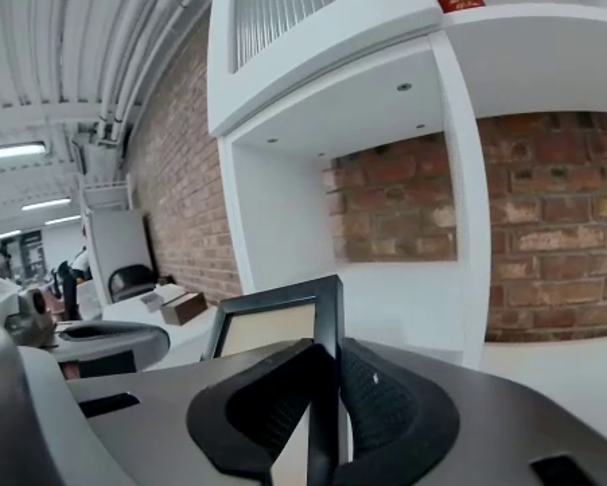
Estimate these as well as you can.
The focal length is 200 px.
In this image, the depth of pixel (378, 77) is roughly 0.14 m.
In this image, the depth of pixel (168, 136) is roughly 1.18 m.
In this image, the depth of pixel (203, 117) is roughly 0.86 m.
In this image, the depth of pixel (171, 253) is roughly 1.46 m.
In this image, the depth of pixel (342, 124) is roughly 0.24 m.
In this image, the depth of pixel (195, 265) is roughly 1.18 m.
